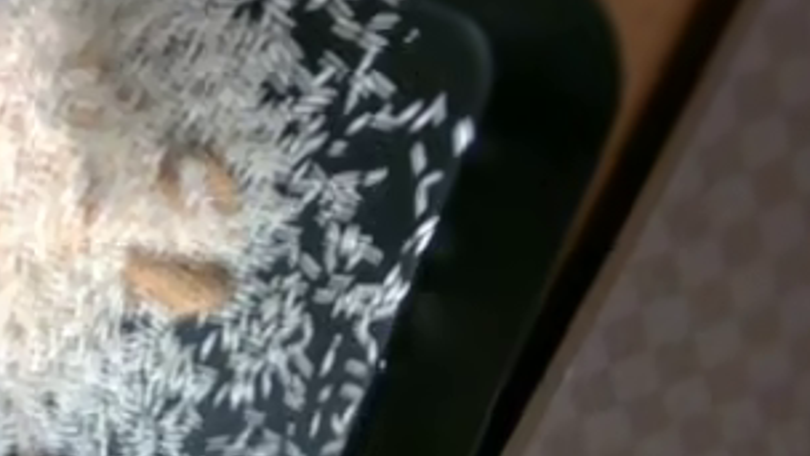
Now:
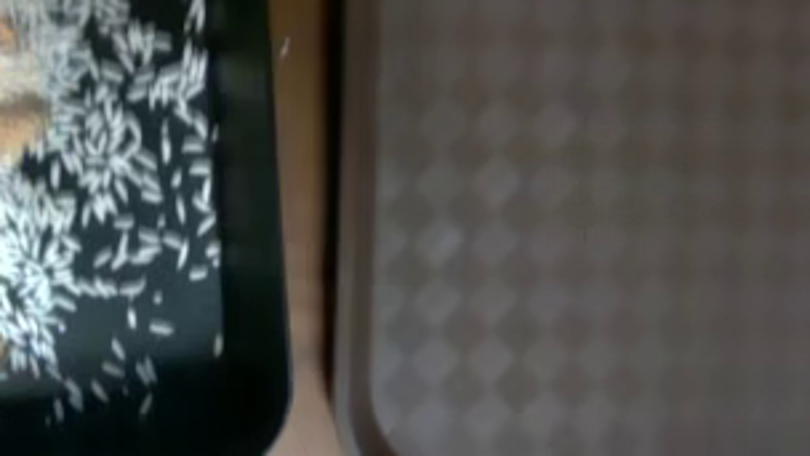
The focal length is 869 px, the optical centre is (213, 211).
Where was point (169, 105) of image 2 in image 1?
[352, 318]
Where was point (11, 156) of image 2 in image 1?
[175, 315]
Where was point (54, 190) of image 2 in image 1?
[200, 360]
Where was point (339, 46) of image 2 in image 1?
[544, 322]
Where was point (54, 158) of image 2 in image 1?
[214, 329]
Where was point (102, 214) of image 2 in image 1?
[237, 400]
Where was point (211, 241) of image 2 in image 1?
out of view
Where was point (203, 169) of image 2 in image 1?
[355, 393]
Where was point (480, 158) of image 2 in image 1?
out of view
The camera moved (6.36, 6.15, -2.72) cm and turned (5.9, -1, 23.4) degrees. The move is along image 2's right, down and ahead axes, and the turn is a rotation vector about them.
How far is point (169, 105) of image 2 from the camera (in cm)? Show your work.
In image 1: (352, 318)
Lens distortion: small
With the camera's turn undone = (352, 318) rotated by (-5.9, 1, -23.4) degrees = (419, 339)
Disparity in x = 419 - 169 = 250 px
Pixels from centre = 419 - 213 = 206 px
Depth = (focal length * move right - pixels from centre * move ahead) / disparity = (869 * 6.36 - 206 * (-2.72)) / 250 = (5526.84 - (-560.32)) / 250 = 6087.16 / 250 = 24.3 cm
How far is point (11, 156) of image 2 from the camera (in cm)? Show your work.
In image 1: (175, 315)
Lens distortion: small
With the camera's turn undone = (175, 315) rotated by (-5.9, 1, -23.4) degrees = (253, 408)
Disparity in y = 408 - 156 = 252 px
Pixels from centre = 408 - 211 = 197 px
Depth = (focal length * move down - pixels from centre * move ahead) / disparity = (869 * 6.15 - 197 * (-2.72)) / 252 = (5344.35 - (-535.84)) / 252 = 5880.19 / 252 = 23.3 cm
